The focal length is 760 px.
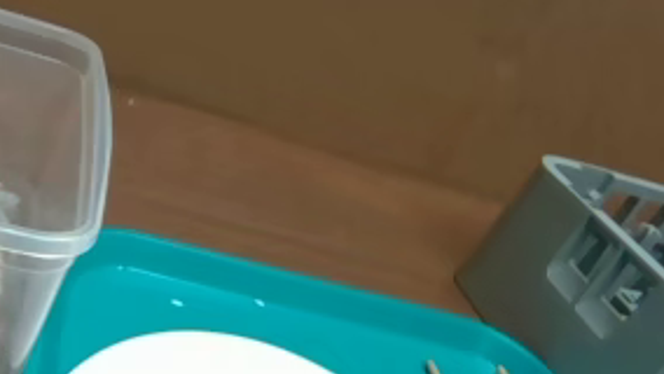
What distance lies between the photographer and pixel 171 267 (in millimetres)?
402

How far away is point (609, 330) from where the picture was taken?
457 mm

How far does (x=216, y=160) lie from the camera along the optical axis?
1.825 ft

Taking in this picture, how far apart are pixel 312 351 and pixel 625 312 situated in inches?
6.92

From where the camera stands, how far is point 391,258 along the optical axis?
1.798 feet

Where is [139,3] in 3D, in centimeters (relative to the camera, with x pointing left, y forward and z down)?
(14.7, 56.5, -14.0)

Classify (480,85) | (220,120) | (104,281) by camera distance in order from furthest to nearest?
(480,85) > (220,120) > (104,281)

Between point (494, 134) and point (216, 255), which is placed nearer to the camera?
point (216, 255)

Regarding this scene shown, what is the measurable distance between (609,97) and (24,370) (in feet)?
1.826

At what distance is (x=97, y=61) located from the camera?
343mm

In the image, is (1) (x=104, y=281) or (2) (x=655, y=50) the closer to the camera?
(1) (x=104, y=281)

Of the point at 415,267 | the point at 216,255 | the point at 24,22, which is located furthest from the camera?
the point at 415,267

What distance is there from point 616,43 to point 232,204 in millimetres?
354

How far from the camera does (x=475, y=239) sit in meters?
0.639

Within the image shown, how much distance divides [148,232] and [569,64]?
39.8 centimetres

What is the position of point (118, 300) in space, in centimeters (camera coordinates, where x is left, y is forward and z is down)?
(10.7, 36.8, 5.7)

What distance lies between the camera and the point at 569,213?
0.498 meters

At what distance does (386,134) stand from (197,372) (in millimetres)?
378

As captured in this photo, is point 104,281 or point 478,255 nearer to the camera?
point 104,281

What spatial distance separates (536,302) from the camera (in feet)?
1.641

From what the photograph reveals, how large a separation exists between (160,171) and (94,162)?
0.787ft

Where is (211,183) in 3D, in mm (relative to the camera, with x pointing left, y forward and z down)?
(84, 522, -3)

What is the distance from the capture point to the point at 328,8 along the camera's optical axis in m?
0.600
